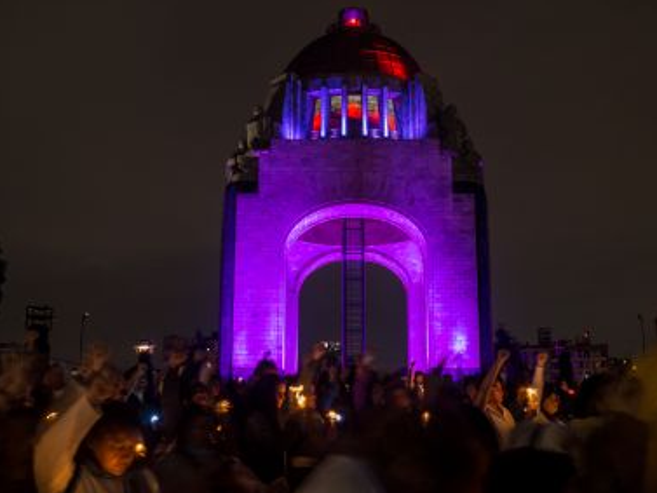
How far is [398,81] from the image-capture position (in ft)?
117

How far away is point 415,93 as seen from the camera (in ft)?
116

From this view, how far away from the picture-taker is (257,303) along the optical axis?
31.1 metres

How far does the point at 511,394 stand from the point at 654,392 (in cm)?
959

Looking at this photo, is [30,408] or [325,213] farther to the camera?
[325,213]

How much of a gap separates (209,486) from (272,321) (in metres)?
25.2

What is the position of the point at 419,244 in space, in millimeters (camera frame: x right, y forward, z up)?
(3847, 34501, 78)

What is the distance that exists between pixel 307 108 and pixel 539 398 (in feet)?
87.1

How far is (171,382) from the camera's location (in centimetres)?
918

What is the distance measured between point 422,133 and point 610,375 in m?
28.8

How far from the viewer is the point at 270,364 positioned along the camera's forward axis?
33.5ft

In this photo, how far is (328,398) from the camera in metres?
11.7

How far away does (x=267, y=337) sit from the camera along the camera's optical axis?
30.7 metres

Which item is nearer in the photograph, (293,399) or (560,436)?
(560,436)

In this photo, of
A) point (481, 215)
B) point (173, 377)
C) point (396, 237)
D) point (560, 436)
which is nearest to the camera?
point (560, 436)

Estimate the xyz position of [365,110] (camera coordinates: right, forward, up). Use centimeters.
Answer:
(156, 3480, 579)

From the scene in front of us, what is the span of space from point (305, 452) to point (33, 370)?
2705 millimetres

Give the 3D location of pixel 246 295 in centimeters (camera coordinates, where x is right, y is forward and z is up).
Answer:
(-313, 3127, -186)

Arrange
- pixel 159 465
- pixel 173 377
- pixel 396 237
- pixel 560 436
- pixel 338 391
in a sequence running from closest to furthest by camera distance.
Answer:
pixel 560 436 < pixel 159 465 < pixel 173 377 < pixel 338 391 < pixel 396 237

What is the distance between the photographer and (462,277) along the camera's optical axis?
3152 cm

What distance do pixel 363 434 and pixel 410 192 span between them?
28873 mm

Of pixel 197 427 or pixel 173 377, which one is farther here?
pixel 173 377

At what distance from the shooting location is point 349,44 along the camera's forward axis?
3686 centimetres
